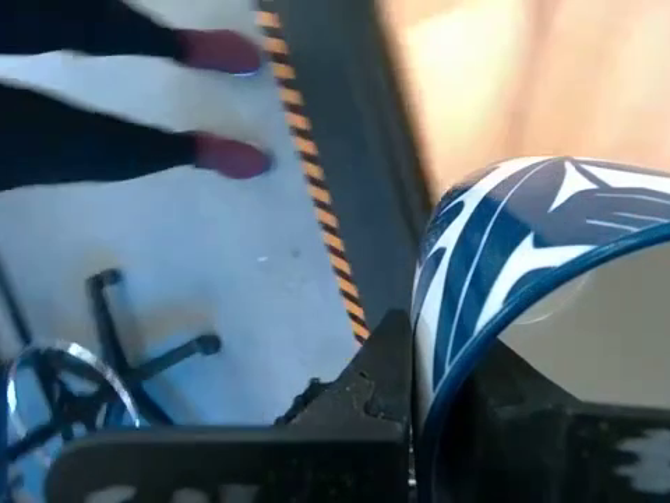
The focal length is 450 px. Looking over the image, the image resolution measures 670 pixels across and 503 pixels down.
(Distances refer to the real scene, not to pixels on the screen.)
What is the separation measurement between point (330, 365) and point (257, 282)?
350 millimetres

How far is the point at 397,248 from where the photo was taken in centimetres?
28.4

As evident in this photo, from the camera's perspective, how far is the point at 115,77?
4.867 feet

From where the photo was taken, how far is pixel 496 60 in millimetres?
232

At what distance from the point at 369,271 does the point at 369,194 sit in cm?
5.1

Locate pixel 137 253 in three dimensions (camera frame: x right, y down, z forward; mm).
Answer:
(-682, 7, 1633)

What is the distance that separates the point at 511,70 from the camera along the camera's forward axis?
0.755ft

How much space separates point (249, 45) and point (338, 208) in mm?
1081

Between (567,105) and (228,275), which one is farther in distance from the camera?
(228,275)

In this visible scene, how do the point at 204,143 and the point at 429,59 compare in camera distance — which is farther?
the point at 204,143

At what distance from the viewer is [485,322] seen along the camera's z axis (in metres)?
0.072

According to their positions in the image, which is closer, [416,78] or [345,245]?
[416,78]

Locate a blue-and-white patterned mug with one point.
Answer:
(585, 238)

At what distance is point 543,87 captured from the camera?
0.721ft

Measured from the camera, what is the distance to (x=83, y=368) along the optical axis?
165.0 centimetres

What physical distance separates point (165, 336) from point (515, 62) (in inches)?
65.58

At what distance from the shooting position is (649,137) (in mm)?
182

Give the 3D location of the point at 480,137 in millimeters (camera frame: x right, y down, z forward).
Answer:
(82, -63, 245)
